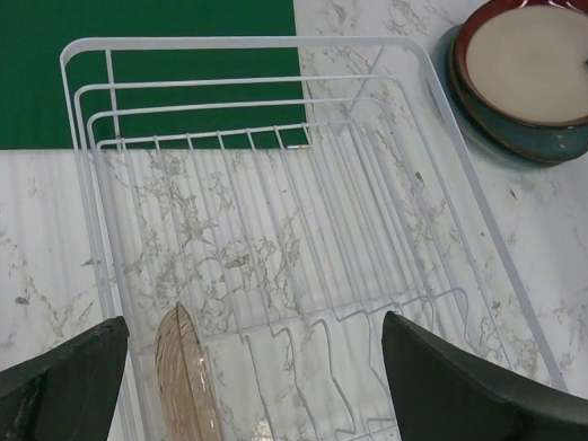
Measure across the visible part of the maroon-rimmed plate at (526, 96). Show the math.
Real span ≈ 15.3 cm
Edges: (455, 63), (584, 63)
Span in the image = 584 - 455 = 129 px
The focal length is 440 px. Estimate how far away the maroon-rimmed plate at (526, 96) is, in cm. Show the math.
Distance = focal length × real span / span in the image = 440 × 15.3 / 129 = 52.2 cm
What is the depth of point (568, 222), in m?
0.53
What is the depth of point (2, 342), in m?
0.34
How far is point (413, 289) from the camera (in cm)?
44.8
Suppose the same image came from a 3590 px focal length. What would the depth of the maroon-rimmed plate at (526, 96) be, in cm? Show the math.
Distance = focal length × real span / span in the image = 3590 × 15.3 / 129 = 425.8 cm
